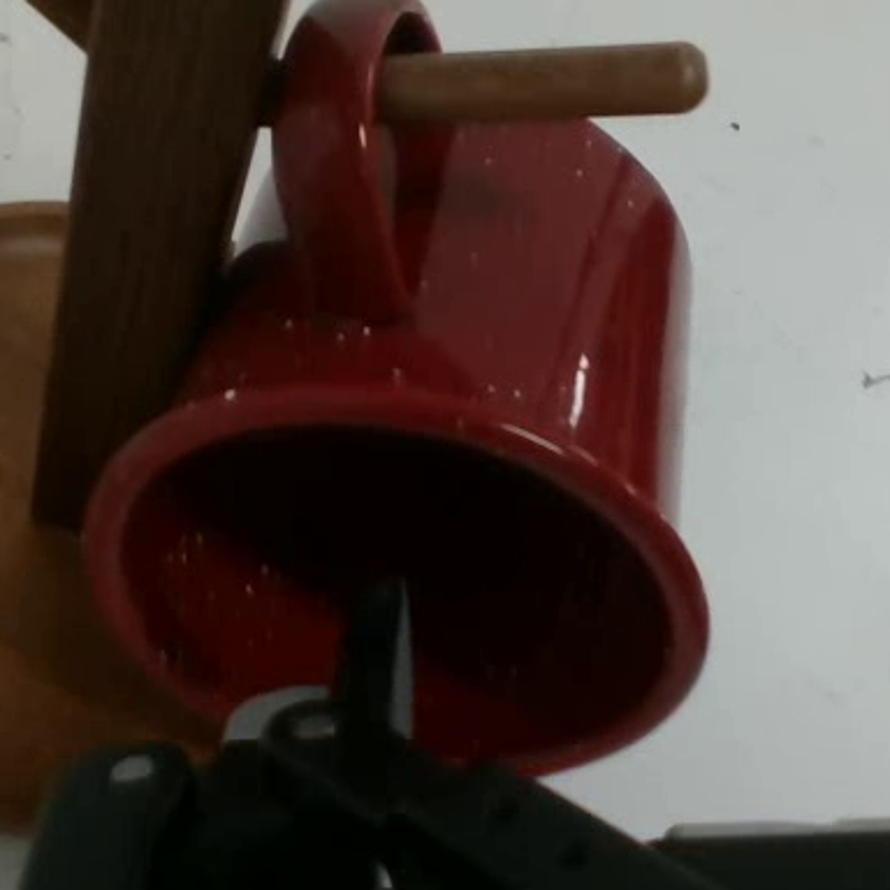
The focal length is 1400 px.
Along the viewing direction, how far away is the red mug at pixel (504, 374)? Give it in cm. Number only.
19.9

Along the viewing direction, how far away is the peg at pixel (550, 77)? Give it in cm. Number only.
18.6

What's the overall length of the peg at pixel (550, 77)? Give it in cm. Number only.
4.5

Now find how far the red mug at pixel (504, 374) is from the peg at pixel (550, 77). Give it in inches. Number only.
1.6

